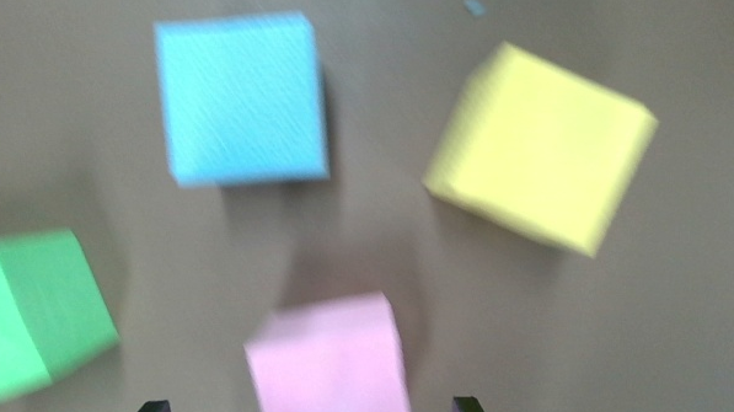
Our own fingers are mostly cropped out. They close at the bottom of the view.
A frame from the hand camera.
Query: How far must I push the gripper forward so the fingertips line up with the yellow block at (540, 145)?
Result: 2.9 cm.
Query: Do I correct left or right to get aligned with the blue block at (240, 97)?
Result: Left.
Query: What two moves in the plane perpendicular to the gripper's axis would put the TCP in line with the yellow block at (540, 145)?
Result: Right 8.7 cm and up 9.1 cm.
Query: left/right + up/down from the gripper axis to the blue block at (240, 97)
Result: Left 3.0 cm and up 11.0 cm.
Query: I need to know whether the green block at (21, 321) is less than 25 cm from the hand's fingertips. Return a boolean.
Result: True
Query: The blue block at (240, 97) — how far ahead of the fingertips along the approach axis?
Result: 3.7 cm.
